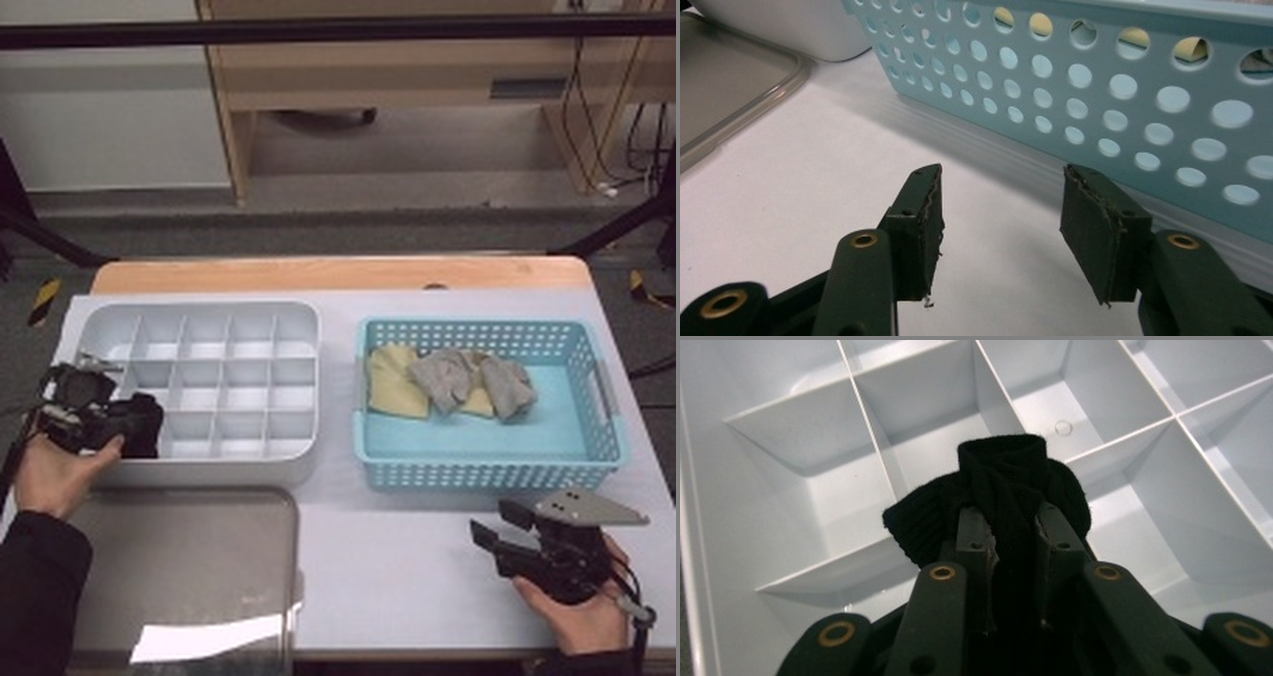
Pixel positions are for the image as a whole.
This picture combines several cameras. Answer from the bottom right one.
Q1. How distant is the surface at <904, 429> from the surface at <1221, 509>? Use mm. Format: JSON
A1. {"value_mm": 166}

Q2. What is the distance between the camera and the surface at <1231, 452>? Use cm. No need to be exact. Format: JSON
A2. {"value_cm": 18}

